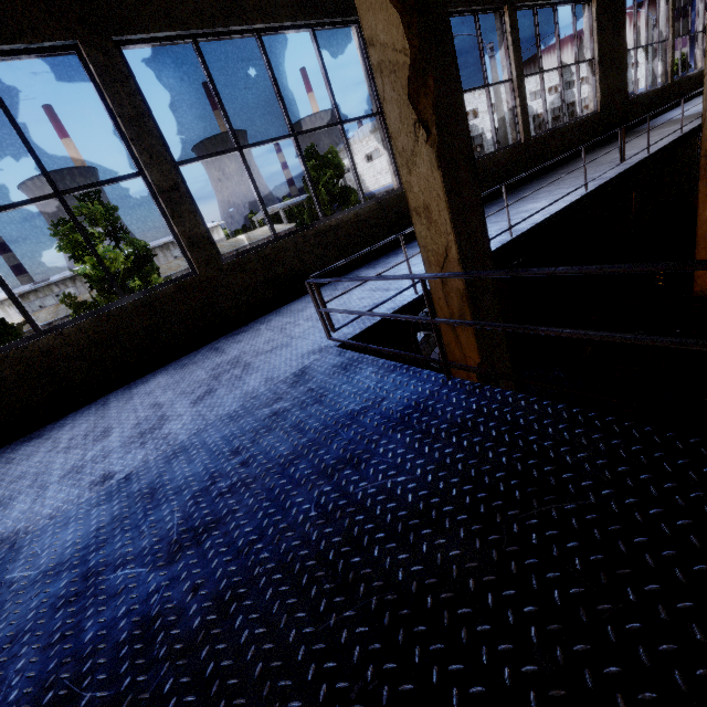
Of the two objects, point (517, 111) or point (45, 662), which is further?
point (517, 111)

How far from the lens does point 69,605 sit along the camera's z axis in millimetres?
1563

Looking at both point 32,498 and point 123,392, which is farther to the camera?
point 123,392

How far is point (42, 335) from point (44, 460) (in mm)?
1634

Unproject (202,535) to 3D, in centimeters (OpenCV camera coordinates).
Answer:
(-71, 86, 167)

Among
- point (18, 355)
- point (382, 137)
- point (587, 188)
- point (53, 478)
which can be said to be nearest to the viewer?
point (53, 478)

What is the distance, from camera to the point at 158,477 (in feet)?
7.44

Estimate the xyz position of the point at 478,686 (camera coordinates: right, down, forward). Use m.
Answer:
(0.31, 0.83, 0.88)

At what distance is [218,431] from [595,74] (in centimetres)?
1367

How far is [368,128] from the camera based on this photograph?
41.2m

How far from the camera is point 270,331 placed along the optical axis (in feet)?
14.7

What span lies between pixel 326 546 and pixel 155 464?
164 cm

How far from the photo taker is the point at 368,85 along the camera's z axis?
6148mm

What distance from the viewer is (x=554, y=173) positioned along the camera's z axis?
8617 mm

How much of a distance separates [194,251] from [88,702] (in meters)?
4.56

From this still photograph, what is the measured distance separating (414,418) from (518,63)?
31.8 ft

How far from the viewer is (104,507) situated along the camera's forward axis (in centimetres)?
217

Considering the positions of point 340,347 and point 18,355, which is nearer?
point 340,347

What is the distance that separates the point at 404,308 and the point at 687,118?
38.3 ft

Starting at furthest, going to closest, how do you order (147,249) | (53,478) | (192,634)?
(147,249) > (53,478) > (192,634)

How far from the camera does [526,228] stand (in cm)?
480

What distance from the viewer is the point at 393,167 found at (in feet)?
21.4

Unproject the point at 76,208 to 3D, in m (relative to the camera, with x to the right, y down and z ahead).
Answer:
(-12.78, -6.71, 16.33)
